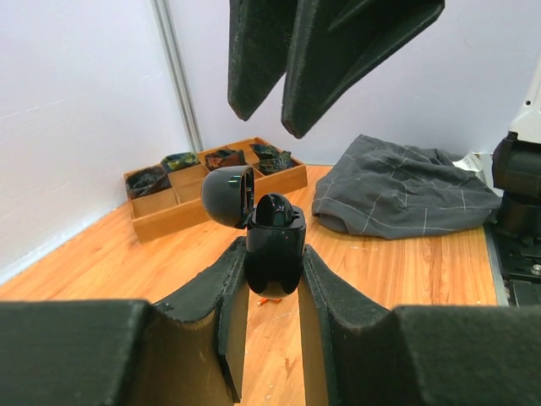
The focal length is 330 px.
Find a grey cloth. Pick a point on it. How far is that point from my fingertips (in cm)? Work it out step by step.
Where the fingertips would meet: at (274, 247), depth ~ 14.9 cm
Grey cloth: at (390, 190), depth ~ 53.8 cm
Forward = object depth - fingertip depth = 53.8 - 14.9 = 38.9 cm
Right of the fingertips ~ 18.7 cm
Down from the fingertips ~ -4.3 cm
Total distance = sqrt(forward**2 + right**2 + down**2) = sqrt(38.9**2 + 18.7**2 + (-4.3)**2) = 43.4 cm
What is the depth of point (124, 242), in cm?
60.3
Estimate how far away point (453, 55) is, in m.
0.652
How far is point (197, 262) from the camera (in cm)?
52.1
